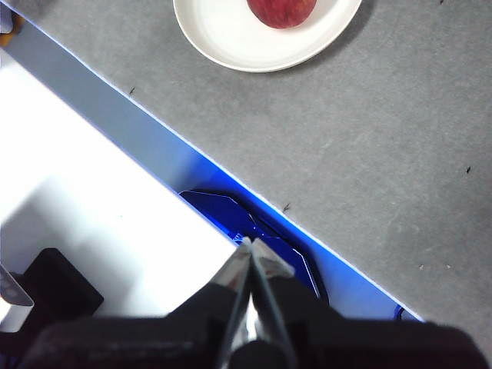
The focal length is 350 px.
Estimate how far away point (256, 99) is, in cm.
36.0
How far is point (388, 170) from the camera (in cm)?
32.0
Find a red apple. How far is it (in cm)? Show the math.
Position in the image: (275, 13)
Opposite edges: (254, 14), (309, 14)
Size in pixels = 309 − 254 = 55 px
Actual size ≈ 5.3 cm
Depth = focal length × actual size / size in pixels = 350 × 5.3 / 55 = 33.7 cm
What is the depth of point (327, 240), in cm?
32.3
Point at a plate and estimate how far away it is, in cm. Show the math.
Position in the image: (223, 28)
Opposite edges: (185, 36), (337, 36)
Size in pixels = 337 − 185 = 152 px
Actual size ≈ 15.7 cm
Depth = focal length × actual size / size in pixels = 350 × 15.7 / 152 = 36.2 cm
